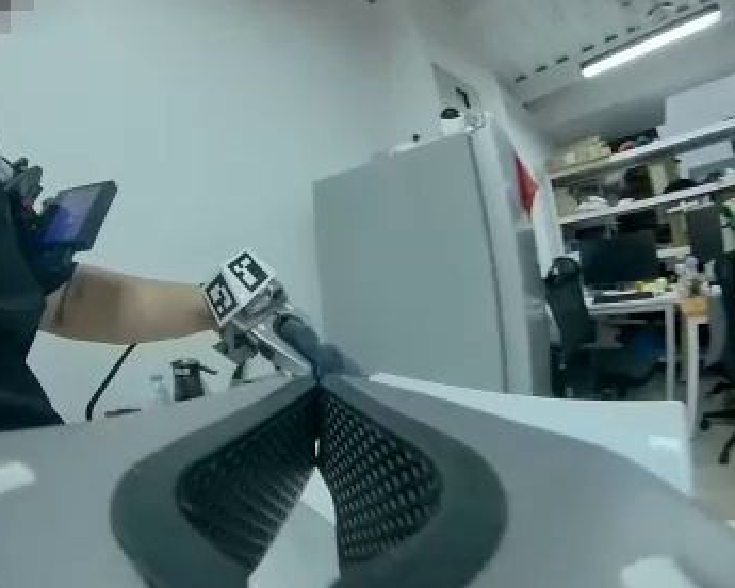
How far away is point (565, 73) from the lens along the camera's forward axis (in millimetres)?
2398

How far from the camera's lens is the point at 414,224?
0.774 meters

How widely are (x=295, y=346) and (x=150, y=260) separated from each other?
0.583 metres

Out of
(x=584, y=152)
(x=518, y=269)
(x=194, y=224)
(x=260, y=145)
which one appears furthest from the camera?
(x=584, y=152)

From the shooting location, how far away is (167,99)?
2.422ft

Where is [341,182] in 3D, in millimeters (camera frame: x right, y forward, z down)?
(-70, 878, -316)

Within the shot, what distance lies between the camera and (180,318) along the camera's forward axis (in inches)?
16.66

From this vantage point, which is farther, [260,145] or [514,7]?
[514,7]

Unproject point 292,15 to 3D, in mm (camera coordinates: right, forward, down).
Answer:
(-296, 1035, -1178)

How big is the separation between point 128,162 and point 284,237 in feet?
1.723

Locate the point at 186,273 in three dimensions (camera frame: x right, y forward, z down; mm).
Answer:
(-494, 808, -41)

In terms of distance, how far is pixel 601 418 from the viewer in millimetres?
309

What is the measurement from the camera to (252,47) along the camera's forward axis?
917 mm

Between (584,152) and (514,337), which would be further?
(584,152)

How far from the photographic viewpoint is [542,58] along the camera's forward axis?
2323mm

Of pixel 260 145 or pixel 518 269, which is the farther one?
pixel 260 145

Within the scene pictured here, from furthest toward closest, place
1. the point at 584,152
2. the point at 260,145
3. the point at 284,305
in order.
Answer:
the point at 584,152 > the point at 260,145 > the point at 284,305

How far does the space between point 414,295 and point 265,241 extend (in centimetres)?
49.5

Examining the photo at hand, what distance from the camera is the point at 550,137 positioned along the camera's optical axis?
3170mm

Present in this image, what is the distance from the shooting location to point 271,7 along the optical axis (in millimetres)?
963

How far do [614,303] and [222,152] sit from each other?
2540 mm

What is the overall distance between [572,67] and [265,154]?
3.123m

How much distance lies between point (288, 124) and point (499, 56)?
2.389 m
